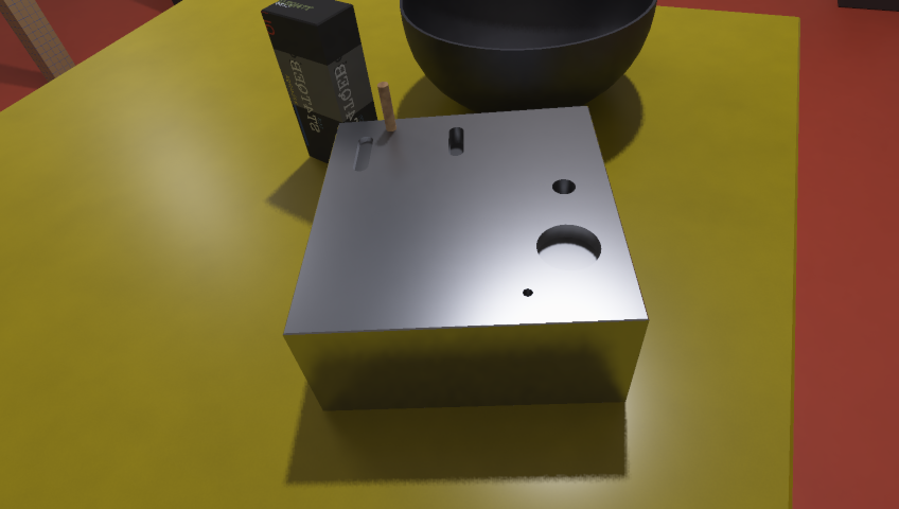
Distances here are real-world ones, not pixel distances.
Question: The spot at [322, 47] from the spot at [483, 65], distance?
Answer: 9 cm

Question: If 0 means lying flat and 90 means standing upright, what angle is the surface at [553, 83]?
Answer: 77°

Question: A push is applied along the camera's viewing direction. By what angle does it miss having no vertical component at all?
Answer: 47°

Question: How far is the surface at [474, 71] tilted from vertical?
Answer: 6°

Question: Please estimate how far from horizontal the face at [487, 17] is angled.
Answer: 57°

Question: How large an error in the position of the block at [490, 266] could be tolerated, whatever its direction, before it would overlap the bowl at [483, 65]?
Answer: 4 cm

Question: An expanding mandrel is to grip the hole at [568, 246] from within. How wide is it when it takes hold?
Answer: 3 cm

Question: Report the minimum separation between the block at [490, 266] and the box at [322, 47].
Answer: 3 cm

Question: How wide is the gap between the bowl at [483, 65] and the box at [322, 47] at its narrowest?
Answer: 4 cm

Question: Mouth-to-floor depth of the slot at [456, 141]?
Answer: 1 cm

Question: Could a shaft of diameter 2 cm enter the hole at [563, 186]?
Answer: no

